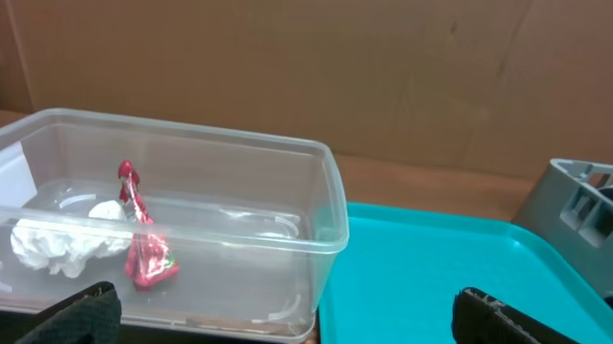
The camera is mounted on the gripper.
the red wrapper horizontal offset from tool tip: left: 12.4 centimetres
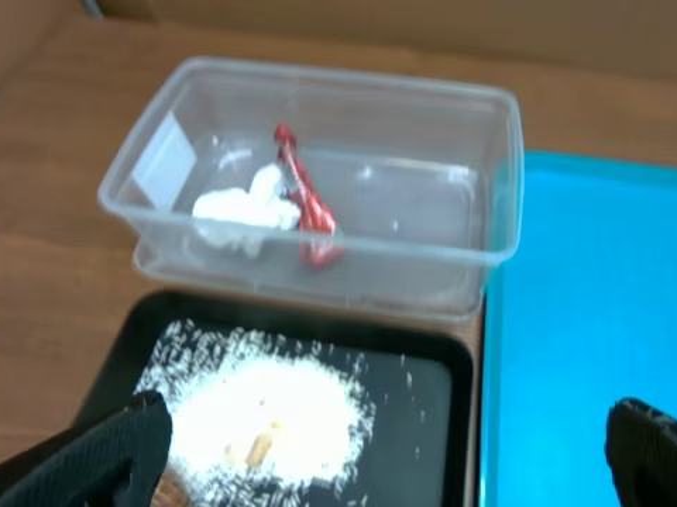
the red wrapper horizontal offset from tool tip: left: 7.7 centimetres
